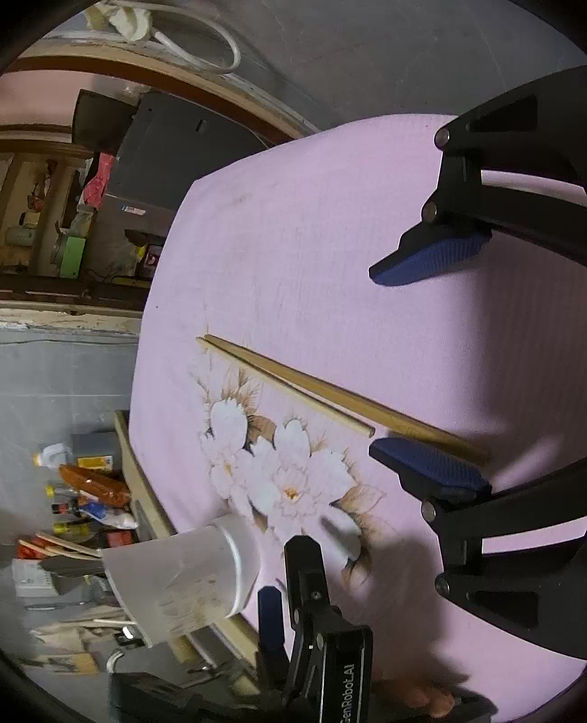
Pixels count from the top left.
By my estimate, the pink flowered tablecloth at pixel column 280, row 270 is 18.1 centimetres from the camera.
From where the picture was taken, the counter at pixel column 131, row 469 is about 49.3 centimetres away.
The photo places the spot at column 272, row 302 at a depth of 18.6 centimetres.
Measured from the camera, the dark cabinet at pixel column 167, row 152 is 70.0 centimetres away.
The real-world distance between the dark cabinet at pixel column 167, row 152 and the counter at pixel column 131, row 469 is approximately 102.2 centimetres.
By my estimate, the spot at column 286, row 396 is 17.8 centimetres from the camera.
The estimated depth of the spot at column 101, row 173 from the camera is 91.1 centimetres.
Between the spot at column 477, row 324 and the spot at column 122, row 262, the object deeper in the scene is the spot at column 122, row 262.
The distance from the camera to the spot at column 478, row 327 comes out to 10.0 centimetres.
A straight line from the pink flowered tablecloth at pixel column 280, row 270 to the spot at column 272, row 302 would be 2.3 centimetres long.
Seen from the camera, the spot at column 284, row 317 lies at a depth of 17.8 centimetres.
